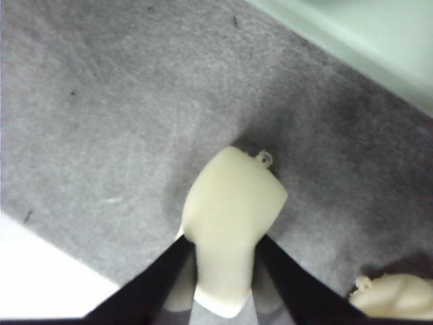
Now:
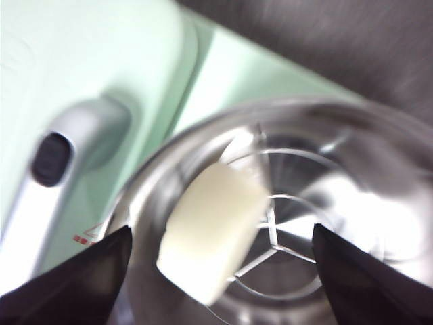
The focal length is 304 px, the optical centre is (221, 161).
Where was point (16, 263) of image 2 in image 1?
out of view
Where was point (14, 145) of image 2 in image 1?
out of view
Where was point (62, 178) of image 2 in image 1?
out of view
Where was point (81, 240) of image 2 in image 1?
out of view
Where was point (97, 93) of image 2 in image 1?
out of view
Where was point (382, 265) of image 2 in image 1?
on the gripper
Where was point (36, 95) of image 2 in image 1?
out of view
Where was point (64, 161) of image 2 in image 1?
out of view
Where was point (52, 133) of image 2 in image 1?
out of view
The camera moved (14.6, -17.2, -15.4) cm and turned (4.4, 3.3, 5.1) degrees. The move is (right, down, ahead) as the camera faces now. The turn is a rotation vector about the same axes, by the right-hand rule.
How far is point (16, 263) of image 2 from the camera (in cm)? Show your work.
Same point in image 1: out of view, so can't triangulate
Depth by eye ~ 13.8 cm
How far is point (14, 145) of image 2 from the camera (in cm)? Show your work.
Same point in image 1: out of view, so can't triangulate
Depth by eye ~ 15.9 cm
